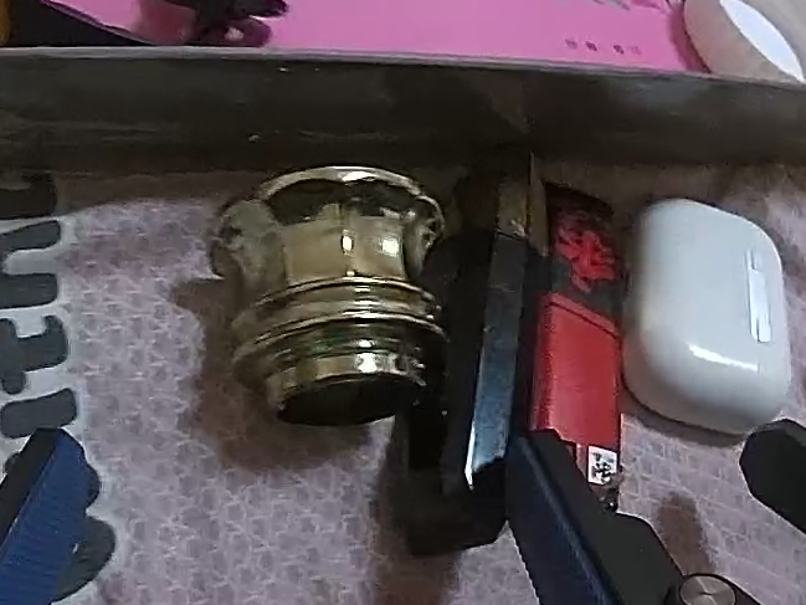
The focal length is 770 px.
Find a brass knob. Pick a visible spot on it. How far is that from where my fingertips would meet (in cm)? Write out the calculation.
Where the fingertips would meet: at (300, 441), depth ≈ 13.1 cm
Brass knob: at (335, 292), depth ≈ 12.1 cm
Forward = object depth - fingertip depth = 12.1 - 13.1 = -1.0 cm
Right of the fingertips ≈ 0.6 cm
Down from the fingertips ≈ -2.7 cm
Total distance = √(forward² + right² + down²) = √((-1.0)² + 0.6² + (-2.7)²) = 2.9 cm
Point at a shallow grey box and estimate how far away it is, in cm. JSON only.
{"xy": [391, 124], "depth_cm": 14.8}
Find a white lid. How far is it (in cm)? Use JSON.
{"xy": [764, 13], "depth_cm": 20.0}
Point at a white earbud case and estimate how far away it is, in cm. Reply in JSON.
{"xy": [708, 323], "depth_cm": 15.0}
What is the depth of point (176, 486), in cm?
12.7
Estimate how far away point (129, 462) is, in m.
0.127
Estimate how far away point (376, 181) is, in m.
0.125
